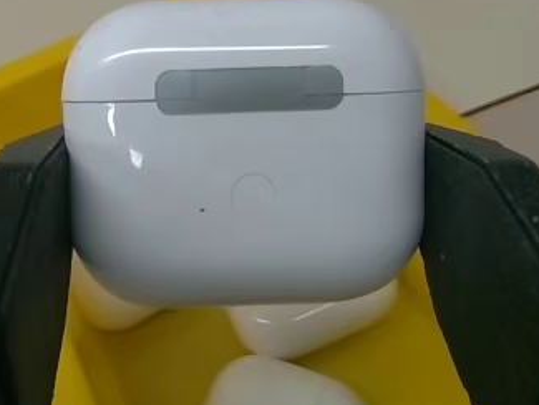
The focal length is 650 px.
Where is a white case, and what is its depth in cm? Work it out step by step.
Position in the image: (246, 133)
Endpoints: (69, 155), (421, 145)
Size in the image = √((421 - 69)² + (155 - 145)²) = 352 px
True size ≈ 4.8 cm
Depth = focal length · true size / size in the image = 650 · 4.8 / 352 = 8.9 cm
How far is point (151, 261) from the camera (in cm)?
8.6
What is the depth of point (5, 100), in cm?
19.6
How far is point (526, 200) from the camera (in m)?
0.071
